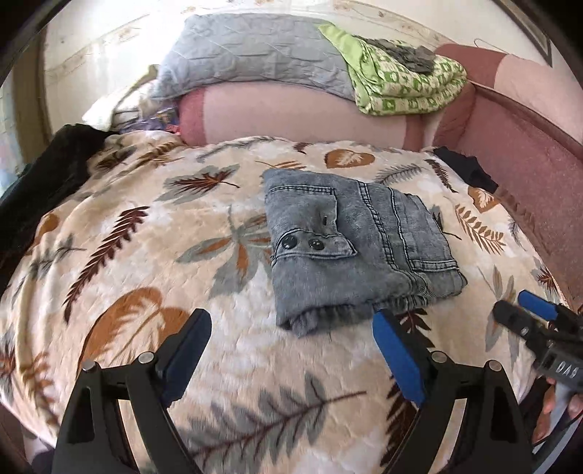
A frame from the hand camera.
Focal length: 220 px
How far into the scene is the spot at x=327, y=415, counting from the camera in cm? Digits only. 13.1
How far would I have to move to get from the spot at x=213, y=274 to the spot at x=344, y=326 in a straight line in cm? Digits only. 13.8
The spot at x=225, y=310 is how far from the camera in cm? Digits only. 19.2
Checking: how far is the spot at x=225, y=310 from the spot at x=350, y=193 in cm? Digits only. 19.7
